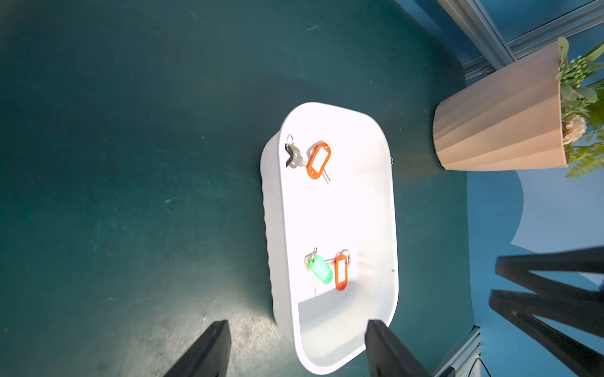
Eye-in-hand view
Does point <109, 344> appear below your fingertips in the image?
yes
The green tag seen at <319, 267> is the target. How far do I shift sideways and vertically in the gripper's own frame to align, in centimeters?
2.7 cm right, 11.0 cm down
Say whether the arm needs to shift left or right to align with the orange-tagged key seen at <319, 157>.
right
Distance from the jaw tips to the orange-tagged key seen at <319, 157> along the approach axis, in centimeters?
19.7 cm
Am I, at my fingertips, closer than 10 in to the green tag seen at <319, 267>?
yes
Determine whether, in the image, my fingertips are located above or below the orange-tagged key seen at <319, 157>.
below
